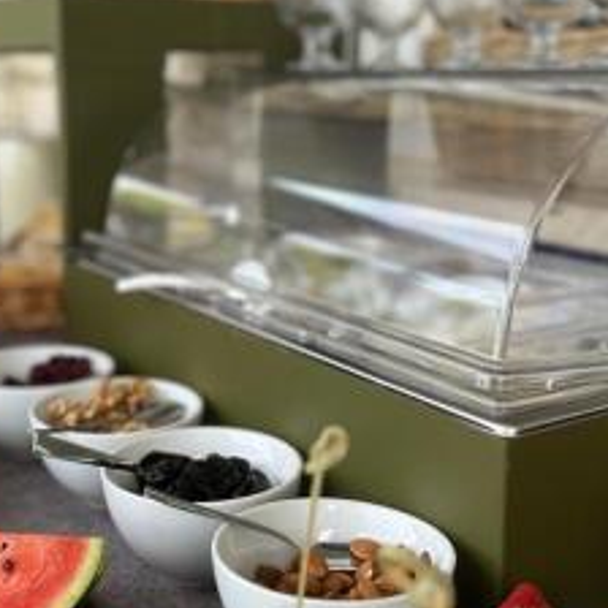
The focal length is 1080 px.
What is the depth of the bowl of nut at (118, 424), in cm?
96.9
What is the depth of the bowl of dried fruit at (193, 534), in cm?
79.5
